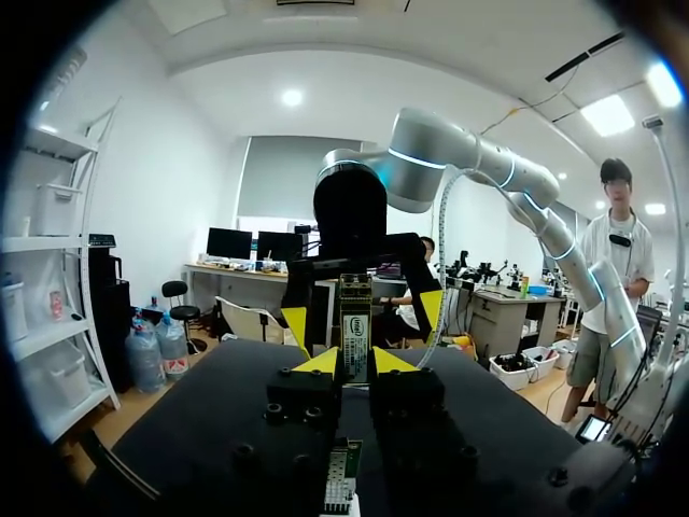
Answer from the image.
[request] What's the camera's distance to the point at (392, 113) (m)? Number only.
[reply] 2.11
[request] Could you estimate how far the module at (353, 325) is from the camera (m)? Number only.
[reply] 0.11
[request] Distance of the point at (451, 324) from the lens (m)? Number only.
[reply] 2.25
